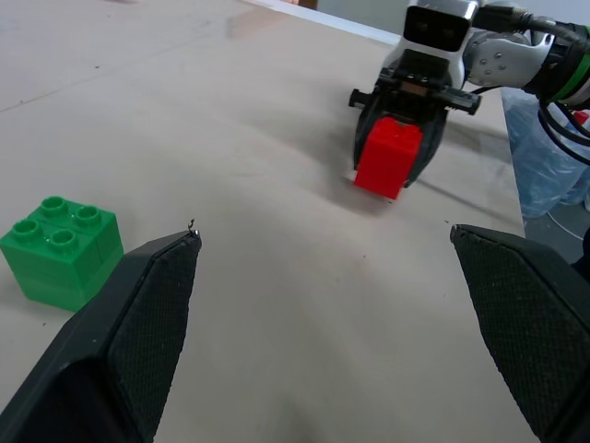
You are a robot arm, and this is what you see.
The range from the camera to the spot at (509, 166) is 14.4 in.
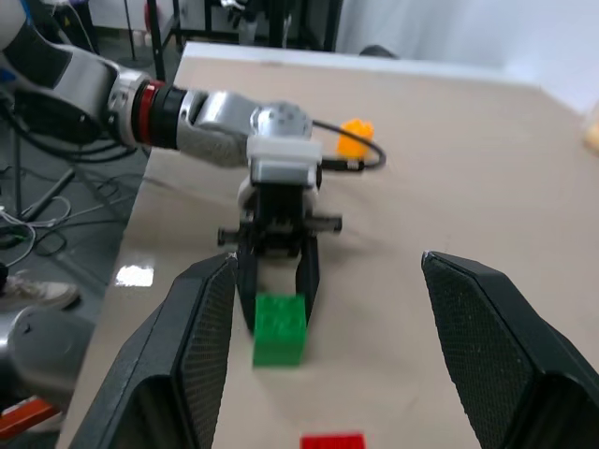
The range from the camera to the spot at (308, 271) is 10.7 in.
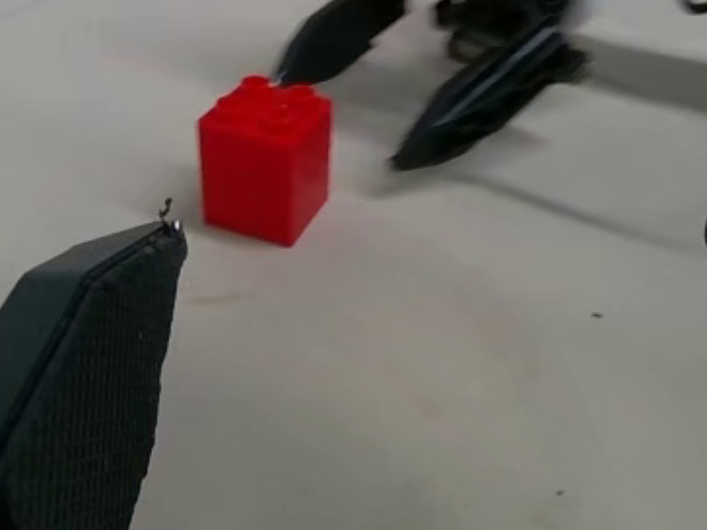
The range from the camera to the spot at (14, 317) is 2.9 in.
